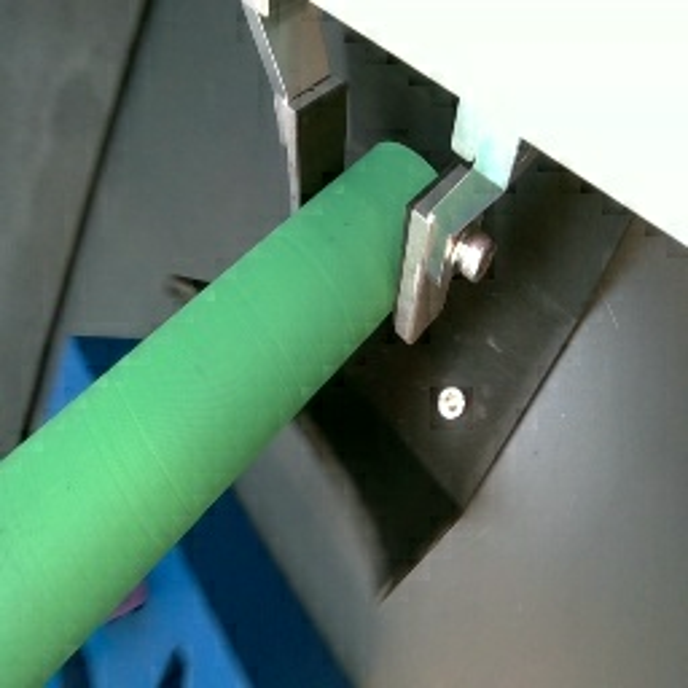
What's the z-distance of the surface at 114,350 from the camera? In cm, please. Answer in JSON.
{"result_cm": 27.7}
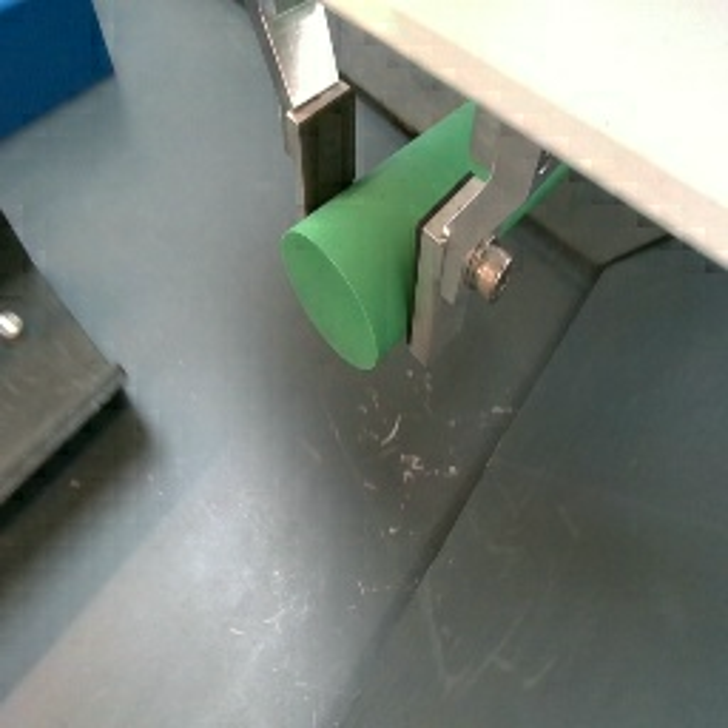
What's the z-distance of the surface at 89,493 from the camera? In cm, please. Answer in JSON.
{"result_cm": 18.6}
